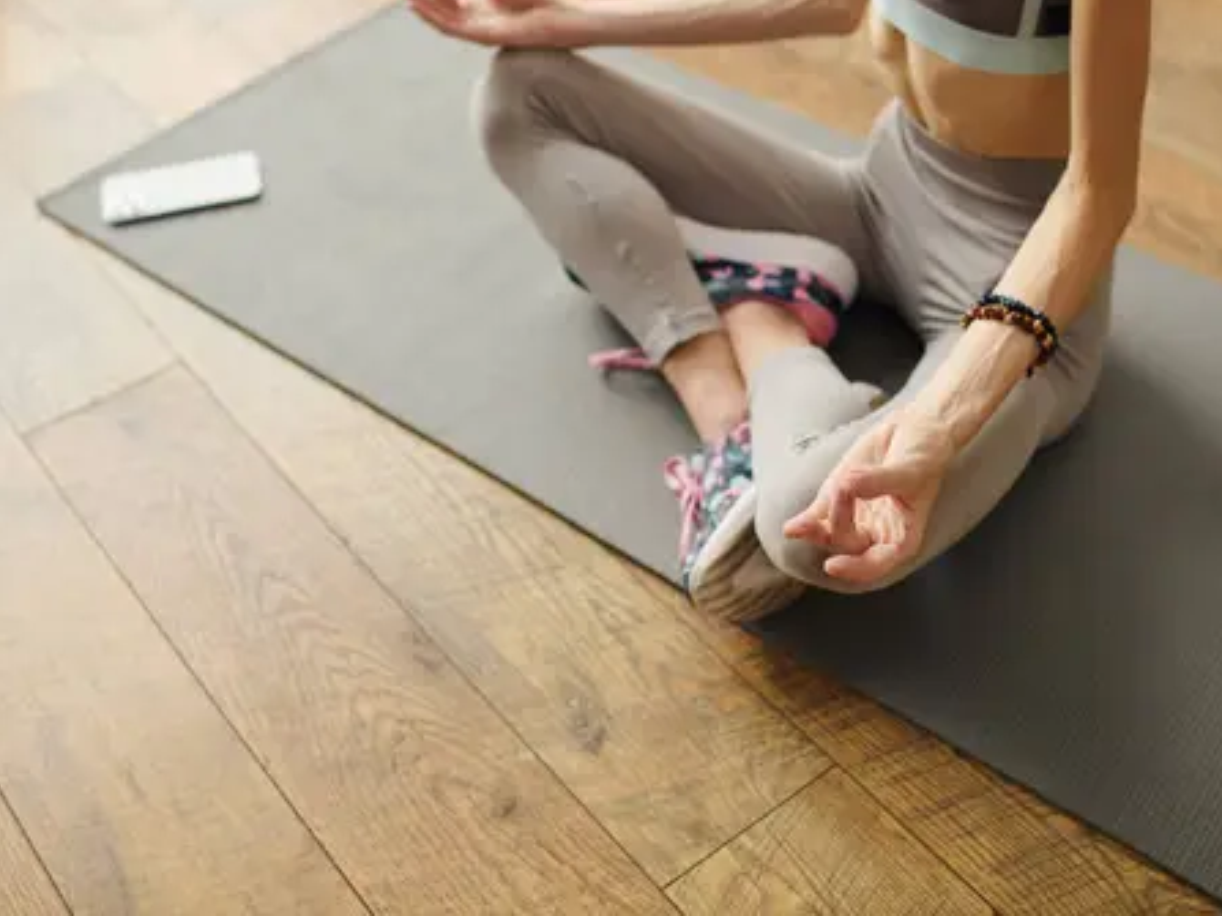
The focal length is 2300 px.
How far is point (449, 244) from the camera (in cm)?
194.6
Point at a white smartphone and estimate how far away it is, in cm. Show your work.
Location: (179, 187)
Edge pixels: (102, 203), (258, 173)
Span in pixels = √((258 - 102)² + (203 - 173)²) = 159 px
Real span ≈ 14.0 cm
Distance from the camera = focal length · real span / span in pixels = 2300 · 14.0 / 159 = 202.5 cm
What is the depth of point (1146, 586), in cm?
162.5
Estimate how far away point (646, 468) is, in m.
1.736
